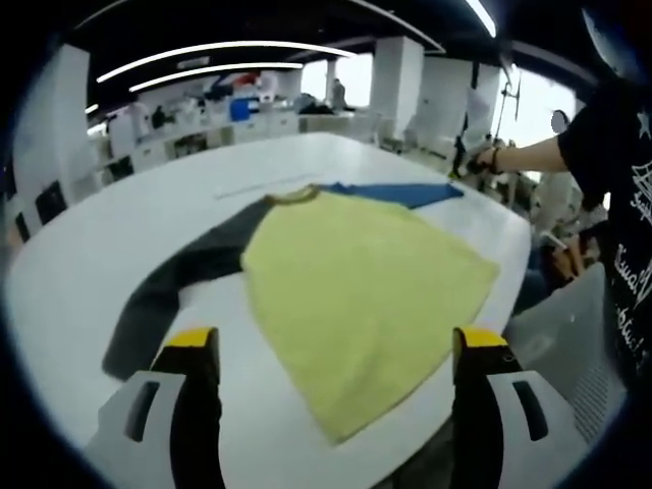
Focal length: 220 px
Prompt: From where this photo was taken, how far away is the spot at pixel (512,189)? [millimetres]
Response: 1426 millimetres.

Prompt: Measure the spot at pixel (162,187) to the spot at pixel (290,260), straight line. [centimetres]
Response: 55.3 centimetres.

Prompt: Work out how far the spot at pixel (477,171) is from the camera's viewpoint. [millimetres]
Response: 480 millimetres.

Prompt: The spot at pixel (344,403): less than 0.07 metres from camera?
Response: Nope.

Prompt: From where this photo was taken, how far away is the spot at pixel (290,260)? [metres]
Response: 0.302 metres.

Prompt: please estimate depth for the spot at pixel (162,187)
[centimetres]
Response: 50.7 centimetres.

